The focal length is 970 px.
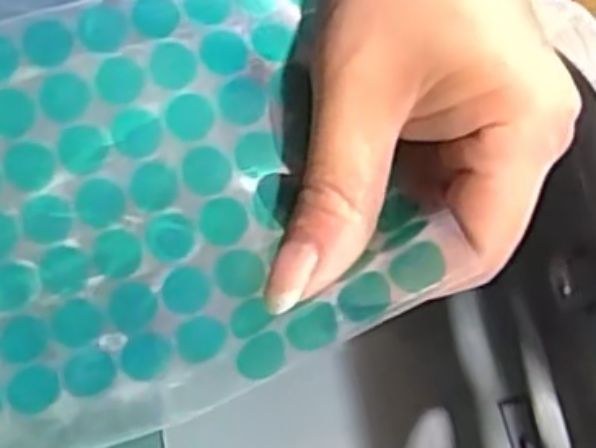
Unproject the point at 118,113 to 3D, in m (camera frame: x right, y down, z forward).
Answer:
(-0.042, -0.026, 0.226)

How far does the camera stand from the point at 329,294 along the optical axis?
21.2 centimetres

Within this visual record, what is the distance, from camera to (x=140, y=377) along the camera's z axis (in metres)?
0.218

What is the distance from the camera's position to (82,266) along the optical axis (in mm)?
230

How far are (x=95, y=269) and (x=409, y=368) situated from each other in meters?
0.166

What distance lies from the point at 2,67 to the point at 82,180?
3.2 centimetres

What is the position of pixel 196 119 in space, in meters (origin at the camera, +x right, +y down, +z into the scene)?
(-0.024, -0.025, 0.228)

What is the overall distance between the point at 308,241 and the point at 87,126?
0.058 m

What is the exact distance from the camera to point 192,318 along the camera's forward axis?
225 millimetres

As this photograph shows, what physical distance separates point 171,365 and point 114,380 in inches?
0.51

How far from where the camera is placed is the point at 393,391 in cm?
36.1

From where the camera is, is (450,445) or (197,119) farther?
(450,445)

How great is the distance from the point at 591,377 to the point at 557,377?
0.066 feet

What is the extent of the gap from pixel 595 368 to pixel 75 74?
0.701 feet

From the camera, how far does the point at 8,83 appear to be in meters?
0.223

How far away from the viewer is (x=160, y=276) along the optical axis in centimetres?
22.9

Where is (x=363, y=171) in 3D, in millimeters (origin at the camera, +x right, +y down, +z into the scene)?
(14, -11, 214)

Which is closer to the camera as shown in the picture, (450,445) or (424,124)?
(424,124)

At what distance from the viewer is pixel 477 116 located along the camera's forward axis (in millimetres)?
208

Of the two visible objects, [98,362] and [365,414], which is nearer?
[98,362]

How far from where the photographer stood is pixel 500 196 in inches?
8.22
